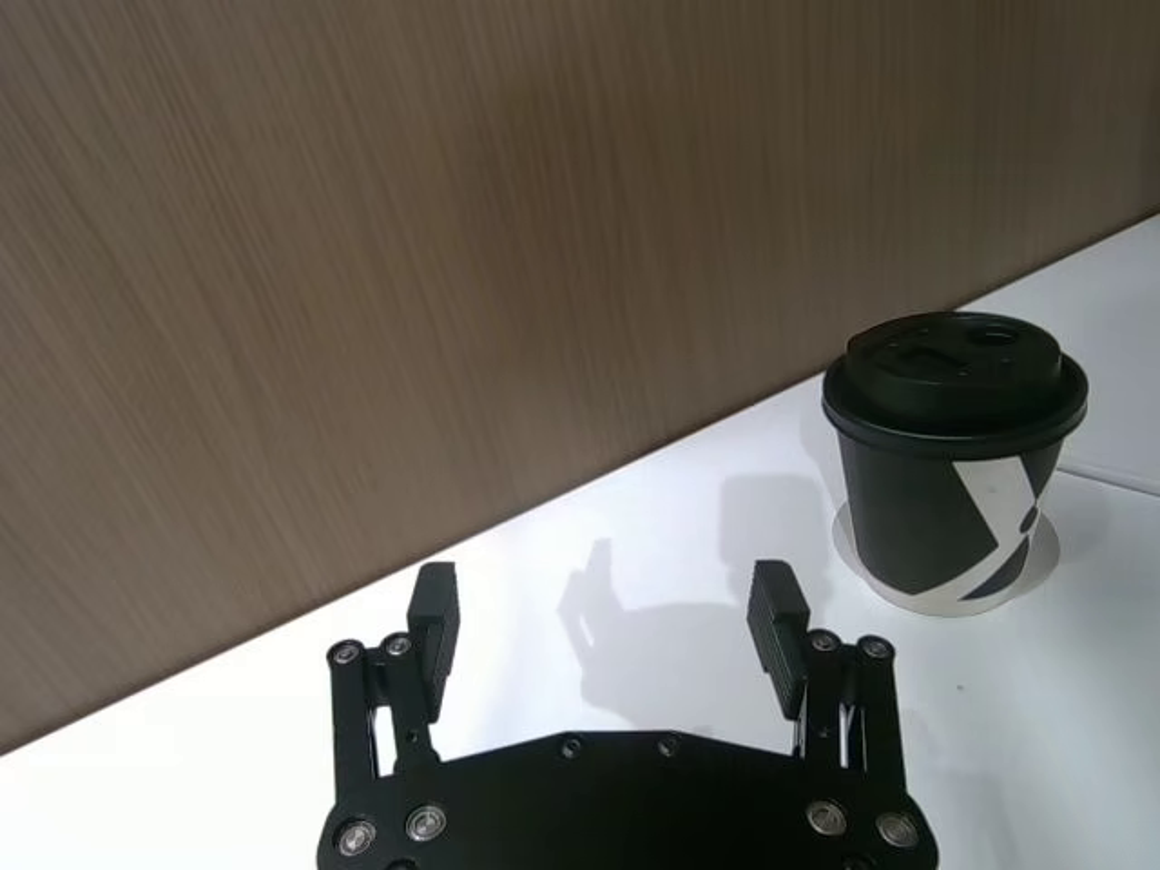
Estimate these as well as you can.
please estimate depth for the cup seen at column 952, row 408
23.0 cm.

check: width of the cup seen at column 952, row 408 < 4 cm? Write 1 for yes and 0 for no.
0

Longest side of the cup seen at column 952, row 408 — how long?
11.9 cm.

